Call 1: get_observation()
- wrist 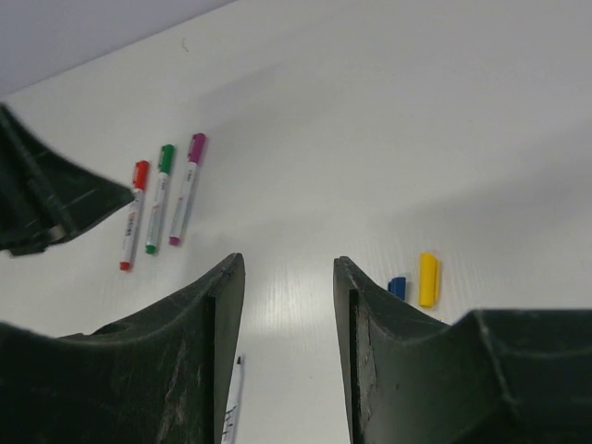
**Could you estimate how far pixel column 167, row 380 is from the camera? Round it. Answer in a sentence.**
I'd say 0.07m.

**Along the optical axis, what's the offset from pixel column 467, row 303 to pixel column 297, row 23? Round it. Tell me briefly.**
Looks like 0.20m.

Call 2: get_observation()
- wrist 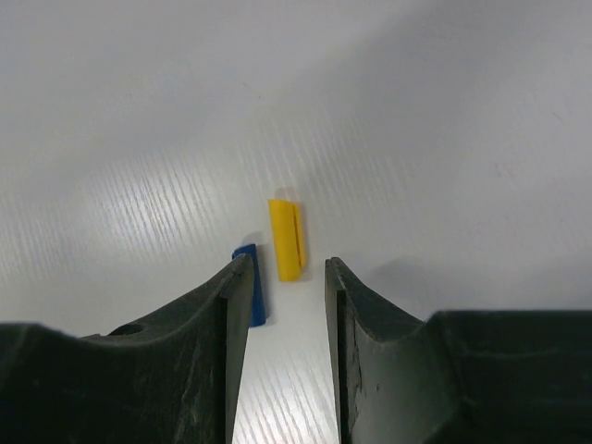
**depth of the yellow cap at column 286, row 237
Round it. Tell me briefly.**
Somewhere near 0.18m.

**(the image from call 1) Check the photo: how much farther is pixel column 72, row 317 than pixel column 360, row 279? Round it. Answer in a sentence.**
It's 0.29m farther away.

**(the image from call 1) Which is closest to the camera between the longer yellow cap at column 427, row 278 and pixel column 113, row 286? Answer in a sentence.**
The longer yellow cap at column 427, row 278 is closest.

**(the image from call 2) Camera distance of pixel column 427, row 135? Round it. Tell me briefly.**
Somewhere near 0.17m.

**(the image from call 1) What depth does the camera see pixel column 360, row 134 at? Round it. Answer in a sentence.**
That's 0.36m.

